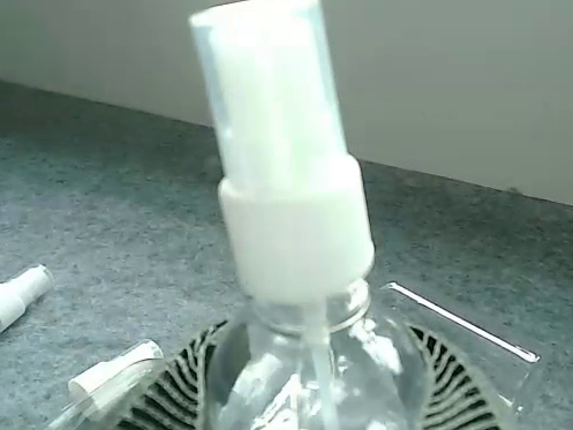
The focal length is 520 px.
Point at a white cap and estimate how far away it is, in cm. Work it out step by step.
Position in the image: (4, 302)
Edge pixels: (3, 283), (23, 313)
Apparent size = sqrt((23 - 3)**2 + (313 - 283)**2) = 36 px
Real size ~ 2.0 cm
Depth = focal length * real size / apparent size = 520 * 2.0 / 36 = 28.9 cm
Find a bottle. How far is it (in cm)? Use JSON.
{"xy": [316, 377], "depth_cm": 8.5}
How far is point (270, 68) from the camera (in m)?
0.069
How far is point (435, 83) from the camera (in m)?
0.435
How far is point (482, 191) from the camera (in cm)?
45.3
